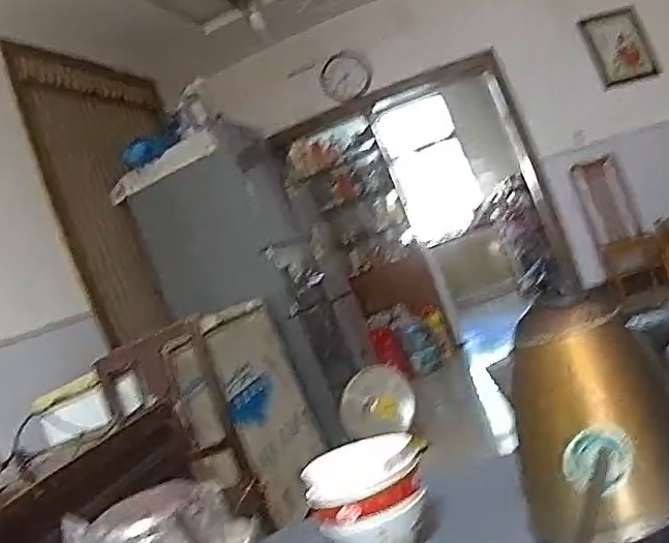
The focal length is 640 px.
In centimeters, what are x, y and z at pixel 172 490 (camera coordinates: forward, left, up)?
(60.9, 16.9, -21.9)

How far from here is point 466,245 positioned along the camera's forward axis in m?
4.90

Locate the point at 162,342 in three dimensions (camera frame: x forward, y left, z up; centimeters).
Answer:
(177.4, 49.1, -19.2)

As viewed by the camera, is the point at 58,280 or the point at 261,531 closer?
the point at 261,531

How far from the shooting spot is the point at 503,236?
482.8 centimetres

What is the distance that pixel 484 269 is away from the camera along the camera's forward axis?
489.8 centimetres

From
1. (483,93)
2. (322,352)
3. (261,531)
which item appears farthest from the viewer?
(483,93)

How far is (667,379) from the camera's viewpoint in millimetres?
450

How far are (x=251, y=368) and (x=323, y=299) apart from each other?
124.5 cm

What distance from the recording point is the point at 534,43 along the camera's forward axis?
4.39 metres

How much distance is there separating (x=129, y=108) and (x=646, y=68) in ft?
11.79

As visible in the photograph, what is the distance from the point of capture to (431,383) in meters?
3.90

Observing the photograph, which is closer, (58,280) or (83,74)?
(58,280)

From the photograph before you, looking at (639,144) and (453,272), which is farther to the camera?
(453,272)

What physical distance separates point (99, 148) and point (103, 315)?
1.04 m

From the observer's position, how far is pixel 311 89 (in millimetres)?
4774

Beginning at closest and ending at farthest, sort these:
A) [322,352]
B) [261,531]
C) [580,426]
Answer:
[580,426], [261,531], [322,352]

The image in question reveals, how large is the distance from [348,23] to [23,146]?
2828 mm

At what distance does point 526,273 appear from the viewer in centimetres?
481.7

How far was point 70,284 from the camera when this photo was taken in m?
2.58

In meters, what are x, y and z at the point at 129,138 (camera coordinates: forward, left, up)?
(3.608, 1.196, 0.833)

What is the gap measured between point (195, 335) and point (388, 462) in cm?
125.6

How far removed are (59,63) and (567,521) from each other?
3.45 metres
